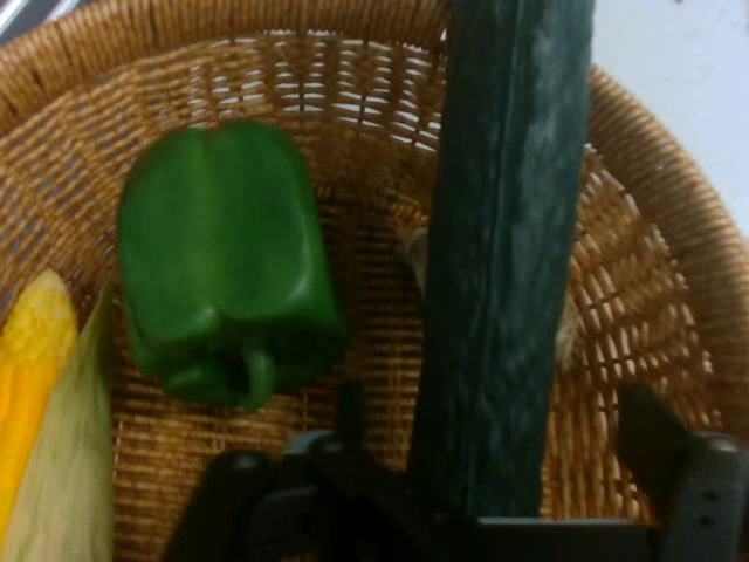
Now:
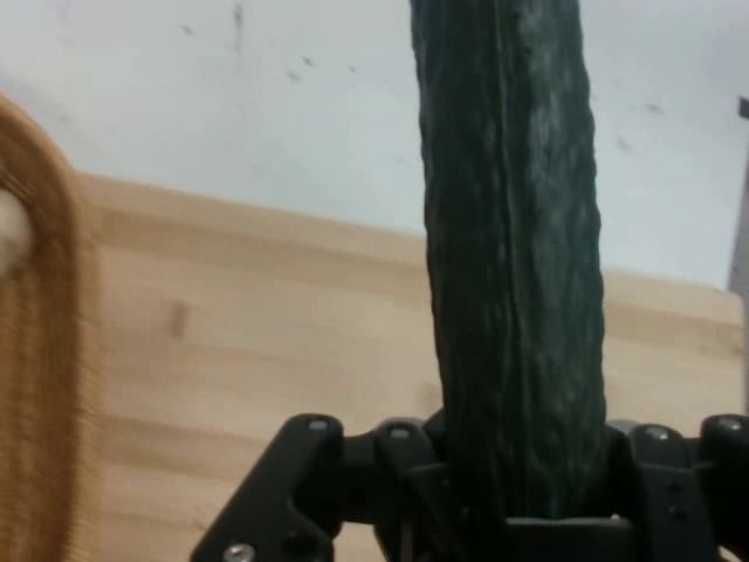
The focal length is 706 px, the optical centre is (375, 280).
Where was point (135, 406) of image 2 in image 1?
out of view
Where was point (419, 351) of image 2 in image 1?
out of view
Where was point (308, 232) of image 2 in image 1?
out of view
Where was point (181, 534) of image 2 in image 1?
out of view
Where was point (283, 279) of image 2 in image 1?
out of view
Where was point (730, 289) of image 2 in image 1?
out of view
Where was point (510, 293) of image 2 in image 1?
moved
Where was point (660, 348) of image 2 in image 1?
out of view
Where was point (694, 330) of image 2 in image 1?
out of view
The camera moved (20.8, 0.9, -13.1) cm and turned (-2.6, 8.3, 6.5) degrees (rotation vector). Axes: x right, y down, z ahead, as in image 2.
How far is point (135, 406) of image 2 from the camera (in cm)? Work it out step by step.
Same point in image 1: out of view, so can't triangulate
Depth: about 38.7 cm
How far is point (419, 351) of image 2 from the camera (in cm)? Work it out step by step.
Same point in image 1: out of view, so can't triangulate
Depth: about 41.4 cm
